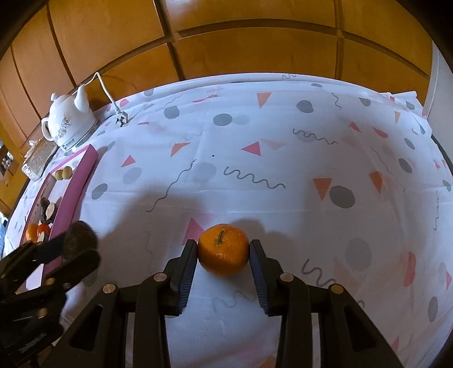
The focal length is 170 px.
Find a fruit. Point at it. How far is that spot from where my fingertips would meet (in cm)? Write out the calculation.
Where the fingertips would meet: pixel (224, 245), depth ~ 12.9 cm
Fruit: pixel (224, 244), depth ~ 11.1 cm
Forward = object depth - fingertip depth = 11.1 - 12.9 = -1.8 cm
Right of the fingertips ~ 0.0 cm
Down from the fingertips ~ -0.5 cm
Total distance = sqrt(forward**2 + right**2 + down**2) = sqrt((-1.8)**2 + 0.0**2 + (-0.5)**2) = 1.9 cm
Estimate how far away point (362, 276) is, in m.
0.10
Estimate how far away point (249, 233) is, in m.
0.15
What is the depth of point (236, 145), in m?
0.22
